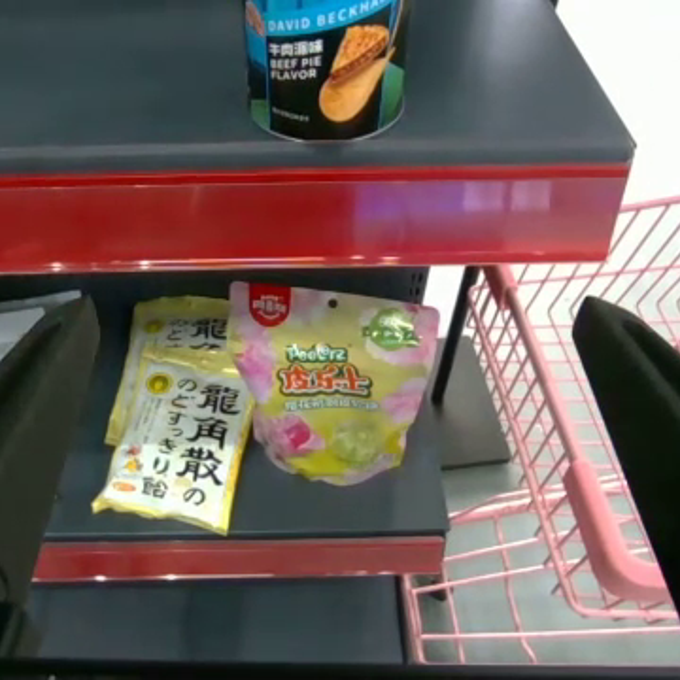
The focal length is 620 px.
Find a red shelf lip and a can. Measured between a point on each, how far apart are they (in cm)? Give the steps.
Red shelf lip: at (125, 560), depth ≈ 59.5 cm
Can: at (327, 46), depth ≈ 22.4 cm
Gap in the image plane ≈ 36.3 cm
Depth gap = 59.5 − 22.4 = 37.1 cm
Straight-line distance = √(gap in the image plane² + depth gap²) = √(36.3² + 37.1²) = 51.9 cm
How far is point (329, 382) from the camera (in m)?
0.538
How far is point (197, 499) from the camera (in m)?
0.584
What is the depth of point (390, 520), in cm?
59.6
